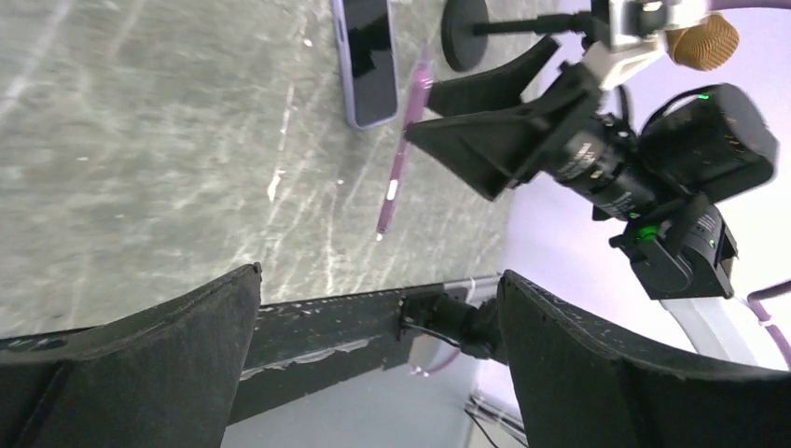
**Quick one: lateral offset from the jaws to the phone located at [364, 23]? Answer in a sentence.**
Measured sideways from the fingers, the position of the phone is 2.8cm left.

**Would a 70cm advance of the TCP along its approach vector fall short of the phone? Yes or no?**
no

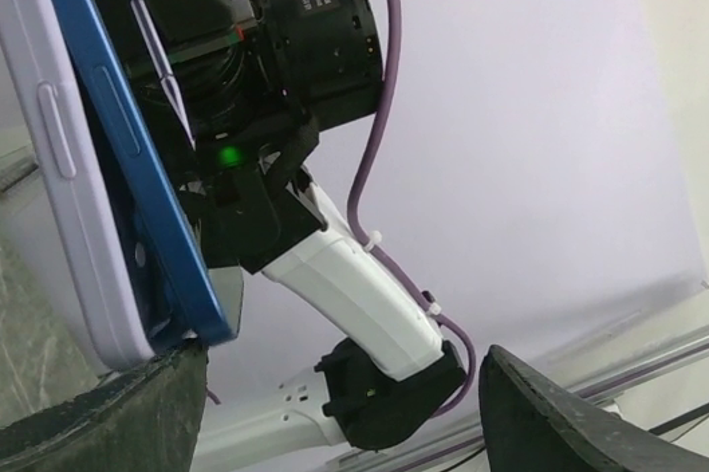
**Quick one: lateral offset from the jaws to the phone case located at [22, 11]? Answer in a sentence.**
Measured sideways from the fingers, the position of the phone case located at [22, 11] is 5.7cm left.

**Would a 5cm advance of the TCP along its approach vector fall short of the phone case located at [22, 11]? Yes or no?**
no

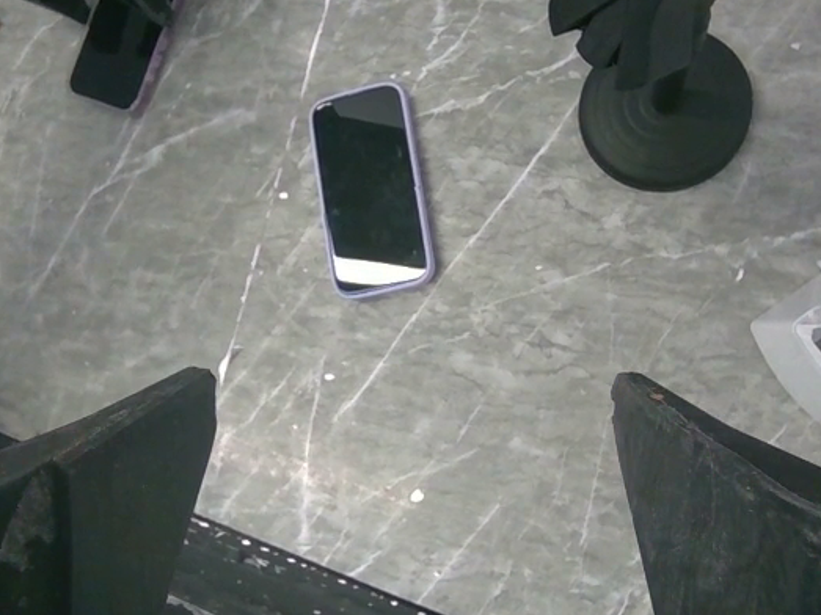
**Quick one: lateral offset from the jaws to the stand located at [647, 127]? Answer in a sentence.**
Measured sideways from the fingers, the position of the stand located at [647, 127] is 14.3cm right.

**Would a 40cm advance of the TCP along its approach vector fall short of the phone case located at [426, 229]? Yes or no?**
no

